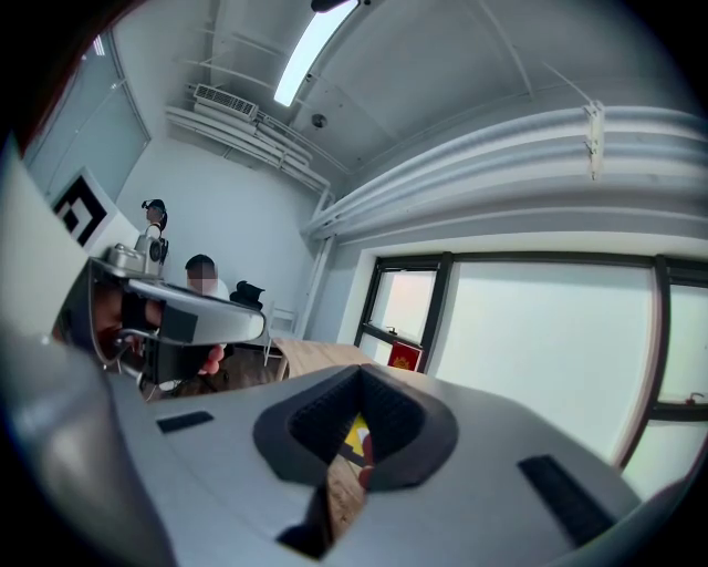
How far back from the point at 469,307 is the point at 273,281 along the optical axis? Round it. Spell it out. one hundred twenty-four centimetres
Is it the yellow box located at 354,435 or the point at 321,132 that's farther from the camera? the point at 321,132
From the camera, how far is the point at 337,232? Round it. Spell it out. two hundred seven centimetres
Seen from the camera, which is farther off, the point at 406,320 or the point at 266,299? the point at 266,299
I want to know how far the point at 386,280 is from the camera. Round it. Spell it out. two hundred one centimetres
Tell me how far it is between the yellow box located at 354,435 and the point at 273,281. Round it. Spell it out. two hundred forty-one centimetres
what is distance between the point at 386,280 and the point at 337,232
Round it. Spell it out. eighty-seven centimetres
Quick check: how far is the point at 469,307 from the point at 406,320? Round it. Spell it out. sixty-three centimetres
